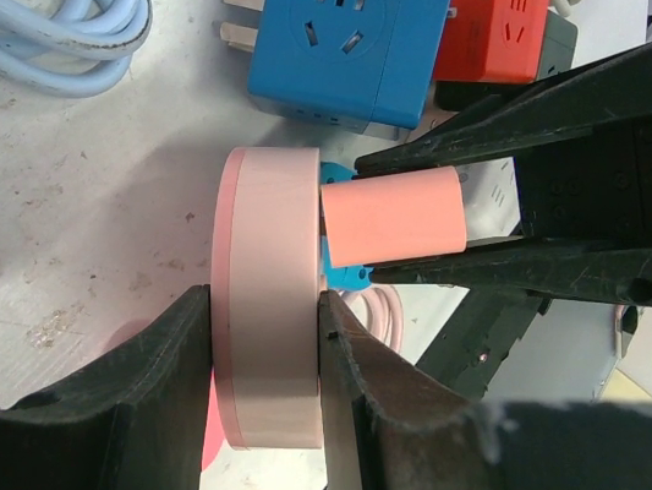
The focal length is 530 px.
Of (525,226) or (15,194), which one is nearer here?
(15,194)

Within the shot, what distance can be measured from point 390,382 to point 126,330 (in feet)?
0.50

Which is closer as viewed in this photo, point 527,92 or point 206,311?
point 206,311

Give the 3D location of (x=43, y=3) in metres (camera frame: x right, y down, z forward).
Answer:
(-0.087, -0.074, 0.154)

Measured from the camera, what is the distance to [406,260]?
182 millimetres

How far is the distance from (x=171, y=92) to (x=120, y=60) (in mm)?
30

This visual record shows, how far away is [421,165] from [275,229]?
0.208ft

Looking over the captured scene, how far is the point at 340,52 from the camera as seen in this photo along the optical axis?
17.1cm

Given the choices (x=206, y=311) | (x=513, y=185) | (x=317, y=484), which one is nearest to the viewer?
(x=206, y=311)

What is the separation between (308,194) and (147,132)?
81mm

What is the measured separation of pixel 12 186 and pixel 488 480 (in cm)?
17.1

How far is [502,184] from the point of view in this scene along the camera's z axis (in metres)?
0.43

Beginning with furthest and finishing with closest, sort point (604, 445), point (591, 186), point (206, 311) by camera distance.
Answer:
point (591, 186), point (206, 311), point (604, 445)

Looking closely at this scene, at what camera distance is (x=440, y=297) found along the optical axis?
40.0 cm

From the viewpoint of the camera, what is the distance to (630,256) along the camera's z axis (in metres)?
0.16

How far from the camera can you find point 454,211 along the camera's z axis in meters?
0.16

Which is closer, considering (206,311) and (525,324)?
(206,311)

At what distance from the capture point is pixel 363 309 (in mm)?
324

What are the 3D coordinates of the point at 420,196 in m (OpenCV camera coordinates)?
(0.028, -0.015, 0.162)

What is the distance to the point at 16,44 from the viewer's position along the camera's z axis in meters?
0.14

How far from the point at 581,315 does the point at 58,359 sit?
0.67 metres

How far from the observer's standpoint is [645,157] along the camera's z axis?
181 mm

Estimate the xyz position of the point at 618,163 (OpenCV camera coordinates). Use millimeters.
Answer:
(100, -28, 188)
